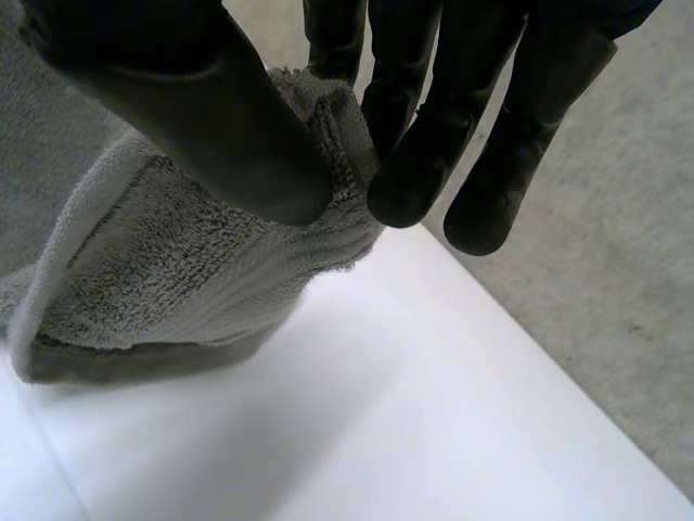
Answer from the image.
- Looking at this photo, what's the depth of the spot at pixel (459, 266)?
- Roughly 631 millimeters from the viewpoint.
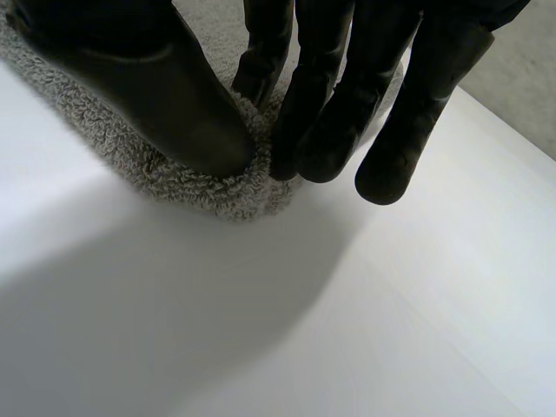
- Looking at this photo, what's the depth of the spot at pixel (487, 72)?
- Roughly 551 millimeters from the viewpoint.
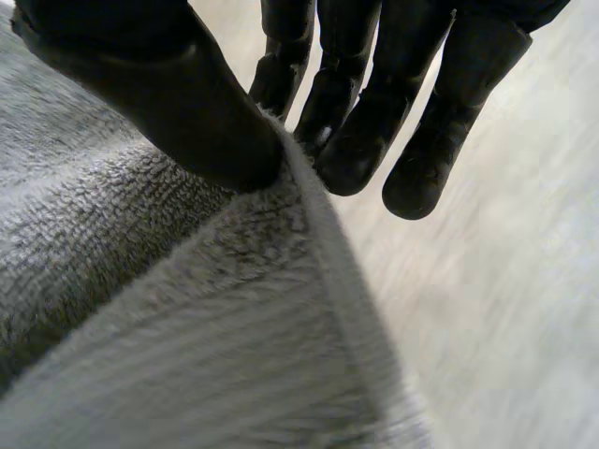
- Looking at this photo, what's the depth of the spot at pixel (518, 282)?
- Roughly 480 millimeters from the viewpoint.
